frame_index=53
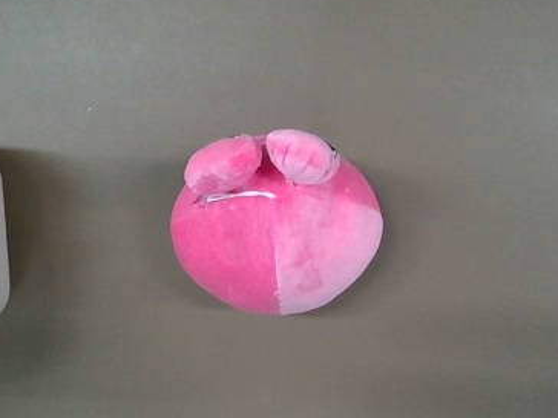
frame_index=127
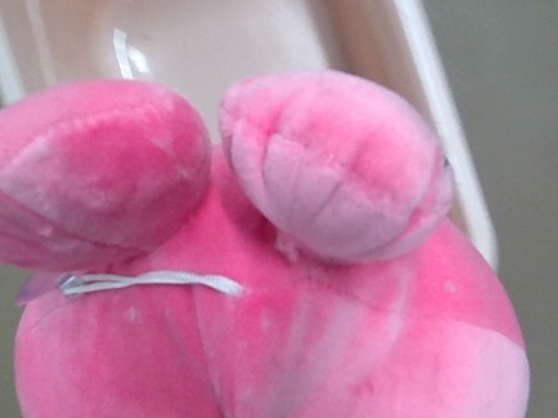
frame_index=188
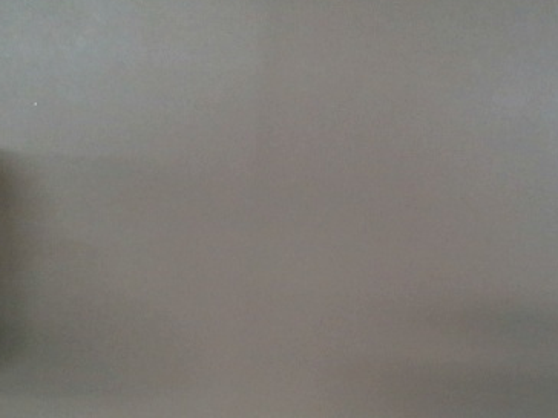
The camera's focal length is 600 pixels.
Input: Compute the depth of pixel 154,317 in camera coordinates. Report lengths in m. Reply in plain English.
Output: The camera is separated from pixel 154,317 by 0.617 meters.
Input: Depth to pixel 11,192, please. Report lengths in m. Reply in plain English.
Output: Pixel 11,192 appears at a camera distance of 0.608 meters.
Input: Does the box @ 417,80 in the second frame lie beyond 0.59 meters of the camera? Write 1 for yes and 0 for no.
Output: 0
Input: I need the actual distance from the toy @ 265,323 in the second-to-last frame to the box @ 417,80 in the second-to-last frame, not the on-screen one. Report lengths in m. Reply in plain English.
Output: Straight-line distance, the toy @ 265,323 in the second-to-last frame to the box @ 417,80 in the second-to-last frame: 0.216 meters.
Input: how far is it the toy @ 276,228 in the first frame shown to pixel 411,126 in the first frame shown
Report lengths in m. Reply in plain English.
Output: The estimated distance from pixel 411,126 in the first frame shown to the toy @ 276,228 in the first frame shown is 0.205 meters.
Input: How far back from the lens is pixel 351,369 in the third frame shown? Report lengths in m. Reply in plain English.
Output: Relative to the camera, pixel 351,369 in the third frame shown sits at a depth of 0.615 meters.
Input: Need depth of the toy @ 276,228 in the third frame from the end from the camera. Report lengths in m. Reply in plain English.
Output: The distance from the camera to the toy @ 276,228 in the third frame from the end is 0.468 meters.
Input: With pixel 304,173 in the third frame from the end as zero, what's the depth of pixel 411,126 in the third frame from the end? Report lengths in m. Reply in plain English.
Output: Pixel 411,126 in the third frame from the end is farther from the camera than pixel 304,173 in the third frame from the end by 0.150 meters.
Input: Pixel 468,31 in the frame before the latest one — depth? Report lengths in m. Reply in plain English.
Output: Pixel 468,31 in the frame before the latest one lies at roughly 0.462 meters from the camera.
